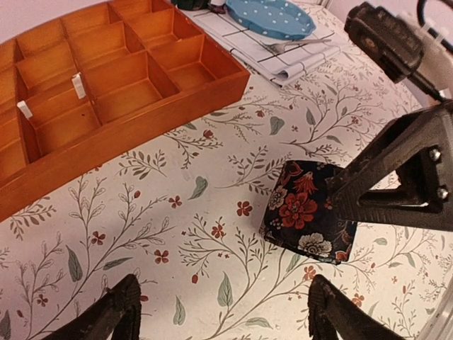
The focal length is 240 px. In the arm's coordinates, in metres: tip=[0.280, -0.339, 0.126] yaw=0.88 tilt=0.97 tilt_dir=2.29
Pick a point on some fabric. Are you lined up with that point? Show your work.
Fabric: at (301, 223)
Going straight down, the gripper lands at: (196, 288)
Error right in the picture: about 0.072 m
Error up in the picture: about 0.046 m
Picture right, in the arm's axes = (cos(yaw), sin(yaw)) = (cos(0.88), sin(0.88)) = (0.637, 0.771)
Picture up, in the arm's axes = (-sin(yaw), cos(yaw)) = (-0.771, 0.637)
Move = error right * picture right + error up * picture up = 0.072 * (0.637, 0.771) + 0.046 * (-0.771, 0.637) = (0.010, 0.085) m
Goal = tip + move = (0.280, -0.339) + (0.010, 0.085) = (0.290, -0.254) m
Distance to move = sqrt(0.010^2 + 0.085^2) = 0.086 m
Lined up (within 0.02 m)? 0.086 >= 0.02, so no
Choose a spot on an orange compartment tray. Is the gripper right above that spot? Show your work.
Orange compartment tray: at (146, 66)
Going straight down, the gripper lands at: (196, 288)
Error right in the picture: about -0.078 m
Error up in the picture: about 0.243 m
Picture right, in the arm's axes = (cos(yaw), sin(yaw)) = (cos(0.88), sin(0.88)) = (0.637, 0.771)
Picture up, in the arm's axes = (-sin(yaw), cos(yaw)) = (-0.771, 0.637)
Move = error right * picture right + error up * picture up = -0.078 * (0.637, 0.771) + 0.243 * (-0.771, 0.637) = (-0.237, 0.095) m
Goal = tip + move = (0.280, -0.339) + (-0.237, 0.095) = (0.043, -0.244) m
Distance to move = sqrt((-0.237)^2 + 0.095^2) = 0.255 m
Lined up (within 0.02 m)? 0.255 >= 0.02, so no
